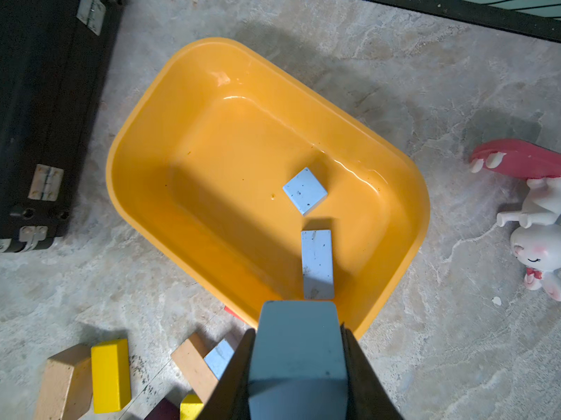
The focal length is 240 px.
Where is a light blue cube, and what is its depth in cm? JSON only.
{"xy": [305, 193], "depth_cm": 20.6}
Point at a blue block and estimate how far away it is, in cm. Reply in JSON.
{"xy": [315, 239], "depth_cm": 21.8}
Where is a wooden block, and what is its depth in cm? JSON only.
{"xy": [65, 396], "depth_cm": 21.7}
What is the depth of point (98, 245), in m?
0.253
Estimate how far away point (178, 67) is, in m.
0.205
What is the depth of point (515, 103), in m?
0.232
